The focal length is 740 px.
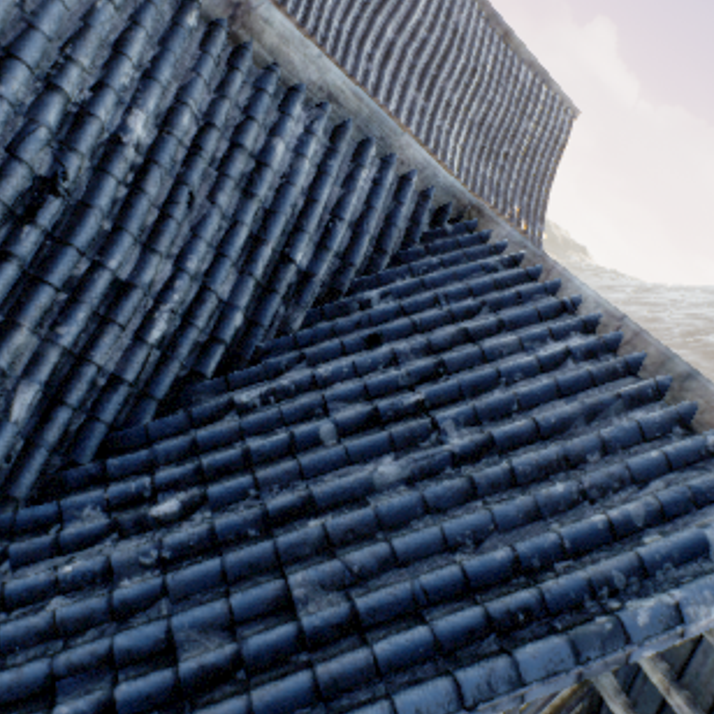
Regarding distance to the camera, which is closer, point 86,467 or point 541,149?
point 86,467

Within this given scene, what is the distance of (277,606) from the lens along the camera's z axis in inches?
105

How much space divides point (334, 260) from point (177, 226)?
1.01 metres

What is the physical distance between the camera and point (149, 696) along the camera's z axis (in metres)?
2.44

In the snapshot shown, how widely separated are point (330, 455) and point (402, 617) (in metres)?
0.80

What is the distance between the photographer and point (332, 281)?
424cm

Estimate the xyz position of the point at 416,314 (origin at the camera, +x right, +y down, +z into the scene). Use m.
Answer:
(0.32, -0.25, 4.04)

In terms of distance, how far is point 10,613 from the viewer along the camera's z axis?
276cm

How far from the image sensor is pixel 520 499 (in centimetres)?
289

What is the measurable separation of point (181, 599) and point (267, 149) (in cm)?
234

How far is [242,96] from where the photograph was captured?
3.92m

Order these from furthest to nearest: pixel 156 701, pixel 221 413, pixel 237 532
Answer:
pixel 221 413 > pixel 237 532 > pixel 156 701

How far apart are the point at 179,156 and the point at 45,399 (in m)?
1.34

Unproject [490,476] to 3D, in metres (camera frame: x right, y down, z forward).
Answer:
(0.52, 0.45, 3.00)

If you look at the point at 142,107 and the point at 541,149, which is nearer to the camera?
the point at 142,107

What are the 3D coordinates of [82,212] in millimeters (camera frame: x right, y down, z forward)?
(-1242, -668, 3289)

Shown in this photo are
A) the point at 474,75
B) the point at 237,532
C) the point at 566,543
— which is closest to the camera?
the point at 566,543

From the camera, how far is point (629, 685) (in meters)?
3.91

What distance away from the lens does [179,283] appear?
3.59m

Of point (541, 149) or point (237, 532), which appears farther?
point (541, 149)

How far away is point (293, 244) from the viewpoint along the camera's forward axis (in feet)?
13.3

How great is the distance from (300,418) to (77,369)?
3.34 feet

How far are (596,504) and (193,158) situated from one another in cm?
246
